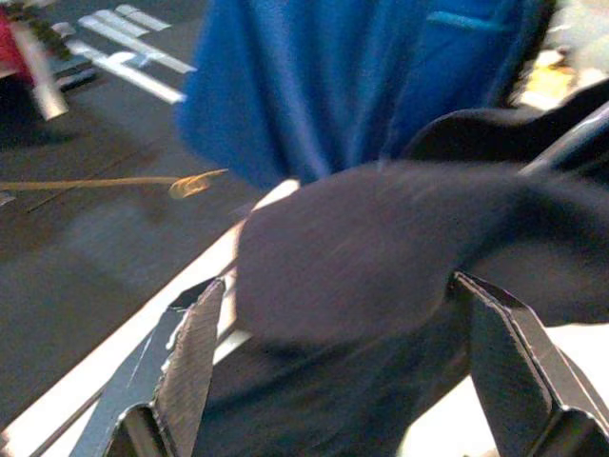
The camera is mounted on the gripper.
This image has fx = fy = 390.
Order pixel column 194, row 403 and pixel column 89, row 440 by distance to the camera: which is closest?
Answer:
Pixel column 89, row 440.
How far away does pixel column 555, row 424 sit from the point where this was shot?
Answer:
6.6 cm.
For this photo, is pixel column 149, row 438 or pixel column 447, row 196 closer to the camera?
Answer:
Pixel column 149, row 438.
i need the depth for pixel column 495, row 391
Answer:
8.3 cm.
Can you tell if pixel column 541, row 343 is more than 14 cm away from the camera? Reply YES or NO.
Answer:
NO.
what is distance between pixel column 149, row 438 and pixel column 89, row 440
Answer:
0.9 cm.
